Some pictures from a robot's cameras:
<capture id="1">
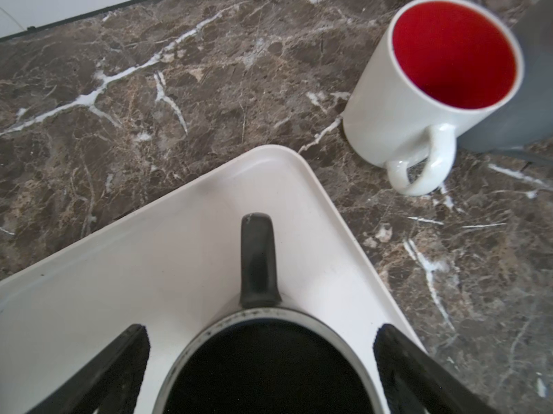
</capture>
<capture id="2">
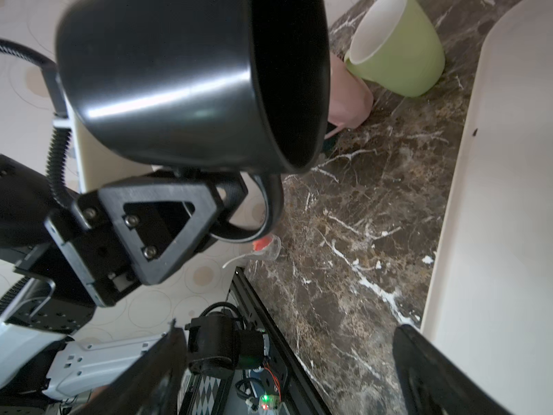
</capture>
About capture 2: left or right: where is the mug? Right
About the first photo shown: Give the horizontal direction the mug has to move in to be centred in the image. Left
